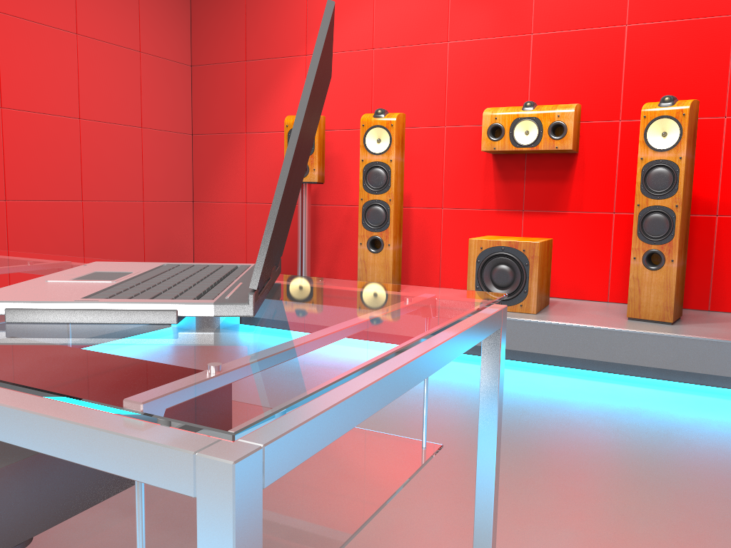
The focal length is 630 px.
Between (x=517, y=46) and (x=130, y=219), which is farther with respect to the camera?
(x=130, y=219)

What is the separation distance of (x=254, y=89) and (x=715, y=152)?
2.93 metres

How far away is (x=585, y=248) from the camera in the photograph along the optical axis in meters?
3.58

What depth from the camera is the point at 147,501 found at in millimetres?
675

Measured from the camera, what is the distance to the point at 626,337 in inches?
110

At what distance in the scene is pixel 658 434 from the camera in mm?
2225

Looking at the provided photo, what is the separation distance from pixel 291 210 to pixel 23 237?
11.0 ft

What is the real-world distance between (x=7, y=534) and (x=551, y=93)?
3551mm

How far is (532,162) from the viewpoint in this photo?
144 inches

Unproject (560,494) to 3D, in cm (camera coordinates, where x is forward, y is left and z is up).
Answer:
(175, -54, -61)

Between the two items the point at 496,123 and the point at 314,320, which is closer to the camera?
the point at 314,320

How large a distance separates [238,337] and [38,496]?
25 cm

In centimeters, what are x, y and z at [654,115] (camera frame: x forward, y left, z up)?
(289, -132, 72)

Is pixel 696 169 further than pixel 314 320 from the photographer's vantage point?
Yes

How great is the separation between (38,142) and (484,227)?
2.65 meters

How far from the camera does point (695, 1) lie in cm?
323

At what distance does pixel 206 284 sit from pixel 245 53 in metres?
4.15

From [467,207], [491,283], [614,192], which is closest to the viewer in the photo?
[491,283]

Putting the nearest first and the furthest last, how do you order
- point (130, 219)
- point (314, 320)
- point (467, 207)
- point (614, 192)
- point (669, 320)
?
point (314, 320) < point (669, 320) < point (614, 192) < point (467, 207) < point (130, 219)

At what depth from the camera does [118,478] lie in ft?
2.15

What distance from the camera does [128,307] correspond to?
56cm

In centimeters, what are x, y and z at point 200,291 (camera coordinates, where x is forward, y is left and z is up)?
(64, 17, -2)

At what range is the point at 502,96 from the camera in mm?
3705
